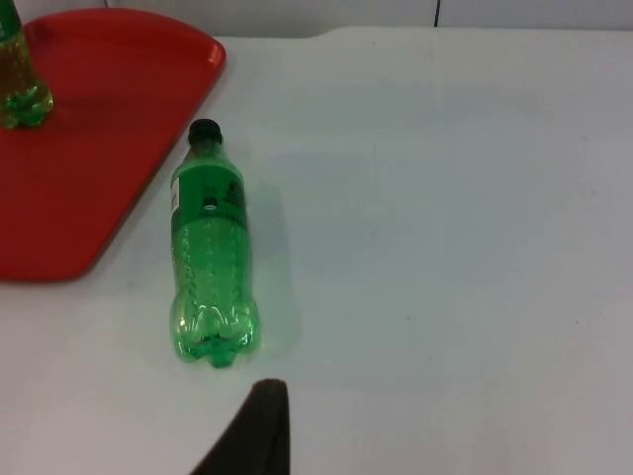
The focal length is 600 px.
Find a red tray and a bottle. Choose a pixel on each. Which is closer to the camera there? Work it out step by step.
Red tray: at (129, 74), depth ~ 66.8 cm
Bottle: at (214, 309), depth ~ 42.1 cm
Comparison: 42.1 < 66.8
Closer to the camera: bottle
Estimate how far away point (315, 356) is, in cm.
43.9
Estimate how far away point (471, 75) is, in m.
0.66
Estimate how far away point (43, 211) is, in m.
0.54
